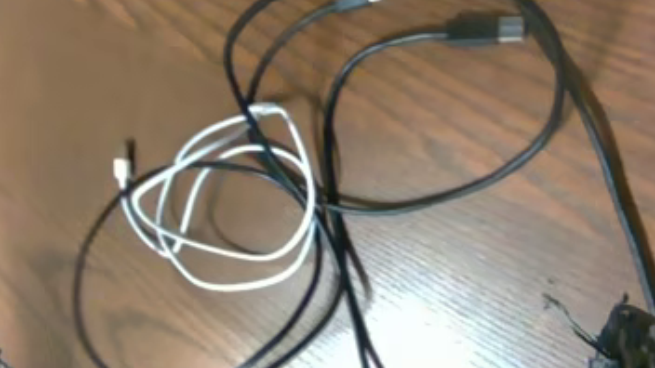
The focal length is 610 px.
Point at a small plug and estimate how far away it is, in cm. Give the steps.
Pixel: (475, 28)
Opposite edges: (445, 29), (523, 29)
Size in pixels = 523 - 445 = 78 px
Actual size ≈ 4.0 cm
Depth = focal length · actual size / size in pixels = 610 · 4.0 / 78 = 31.3 cm
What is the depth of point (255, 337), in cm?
39.5
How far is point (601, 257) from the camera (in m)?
0.291
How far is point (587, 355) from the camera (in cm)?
29.3
